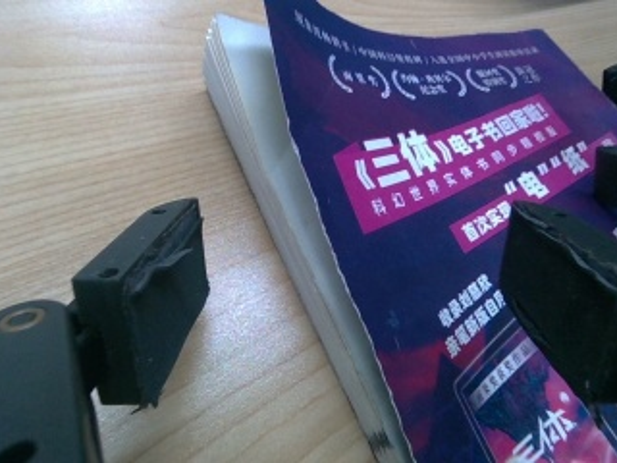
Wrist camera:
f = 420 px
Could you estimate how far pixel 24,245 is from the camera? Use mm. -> 113
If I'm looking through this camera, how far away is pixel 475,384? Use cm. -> 10.6
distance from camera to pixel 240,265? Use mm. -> 123
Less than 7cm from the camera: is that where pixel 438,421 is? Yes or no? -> No
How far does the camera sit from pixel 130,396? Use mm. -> 72
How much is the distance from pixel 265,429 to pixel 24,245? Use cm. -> 7.9
